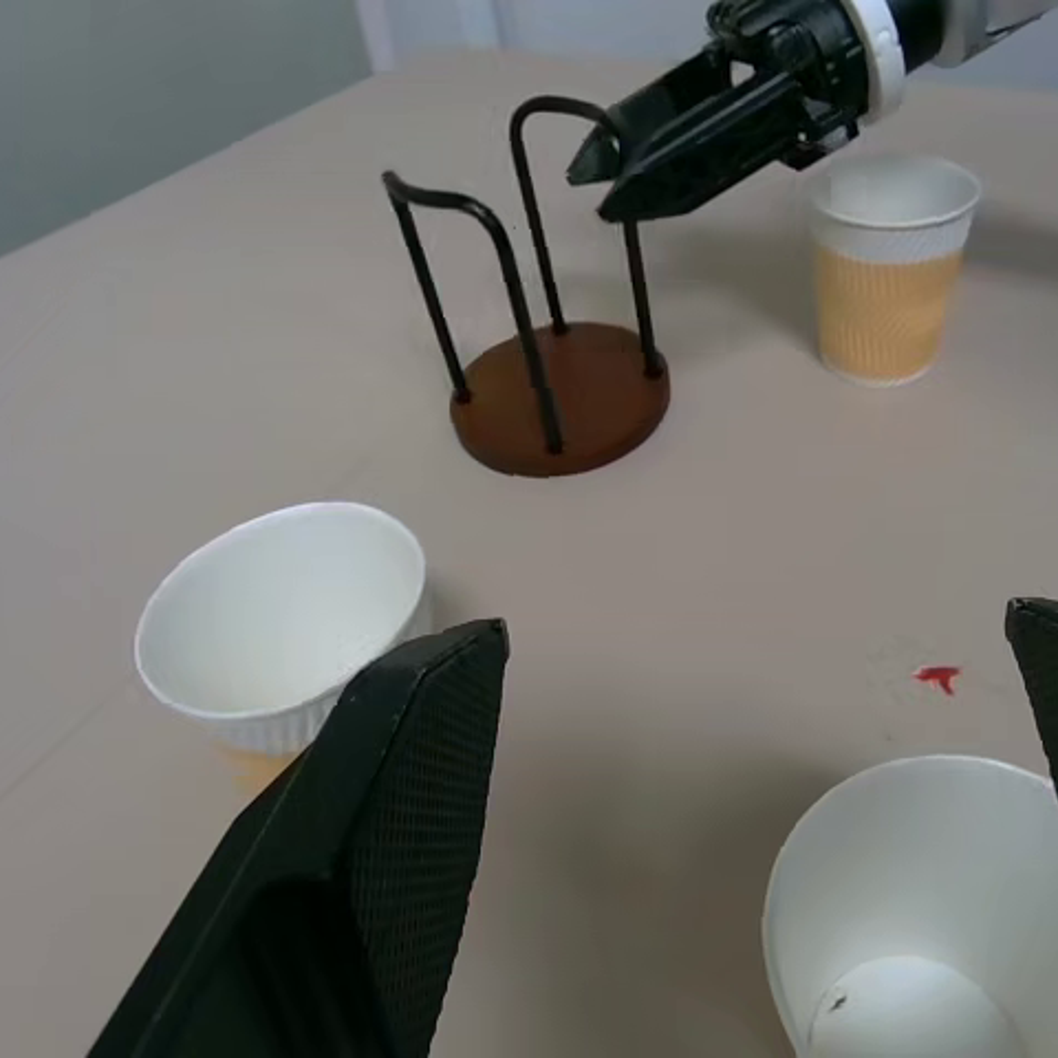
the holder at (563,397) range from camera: 15.3 in
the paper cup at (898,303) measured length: 3.8 in
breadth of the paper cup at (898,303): 2.3 in
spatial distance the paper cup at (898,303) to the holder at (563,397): 5.9 in
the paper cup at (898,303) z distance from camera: 14.3 in
